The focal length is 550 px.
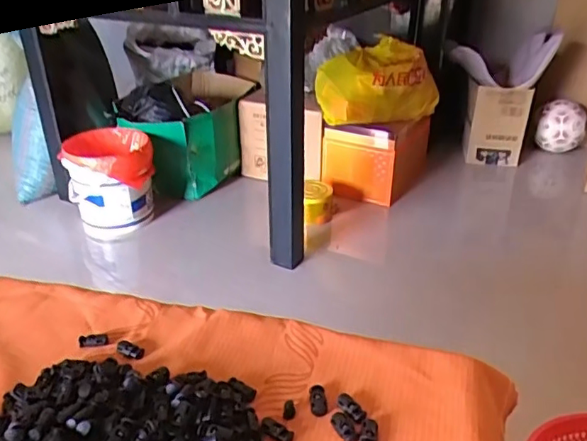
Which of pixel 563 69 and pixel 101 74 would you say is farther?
pixel 563 69

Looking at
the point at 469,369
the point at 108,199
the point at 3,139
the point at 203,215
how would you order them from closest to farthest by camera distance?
the point at 469,369 < the point at 108,199 < the point at 203,215 < the point at 3,139

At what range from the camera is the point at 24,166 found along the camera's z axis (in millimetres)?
1827

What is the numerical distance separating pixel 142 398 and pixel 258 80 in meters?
1.67

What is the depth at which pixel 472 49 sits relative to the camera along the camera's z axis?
200.4 cm

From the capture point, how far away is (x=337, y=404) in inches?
18.36

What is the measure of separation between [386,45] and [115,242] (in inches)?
40.14

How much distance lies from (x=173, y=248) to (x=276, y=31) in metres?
0.86

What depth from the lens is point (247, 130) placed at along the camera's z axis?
1.88m

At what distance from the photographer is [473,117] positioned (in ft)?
7.17

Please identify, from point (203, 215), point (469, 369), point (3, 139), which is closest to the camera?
point (469, 369)

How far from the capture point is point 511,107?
2.22 m

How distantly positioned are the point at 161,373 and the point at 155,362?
0.120ft

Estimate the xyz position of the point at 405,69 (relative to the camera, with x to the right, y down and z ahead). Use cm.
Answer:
(34.3, -46.3, 168.8)

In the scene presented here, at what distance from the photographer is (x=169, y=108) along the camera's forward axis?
172.6cm

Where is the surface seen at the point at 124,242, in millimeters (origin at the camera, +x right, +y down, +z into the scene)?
(-529, 70, 1721)

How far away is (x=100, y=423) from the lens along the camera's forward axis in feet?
1.32

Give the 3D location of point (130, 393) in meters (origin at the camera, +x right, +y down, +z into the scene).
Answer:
(-0.133, 0.141, 0.448)

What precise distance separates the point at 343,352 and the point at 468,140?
74.26 inches

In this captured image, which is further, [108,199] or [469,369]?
[108,199]

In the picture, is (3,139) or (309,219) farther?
(3,139)

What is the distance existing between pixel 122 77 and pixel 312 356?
5.844 feet

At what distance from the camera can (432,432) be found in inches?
17.46
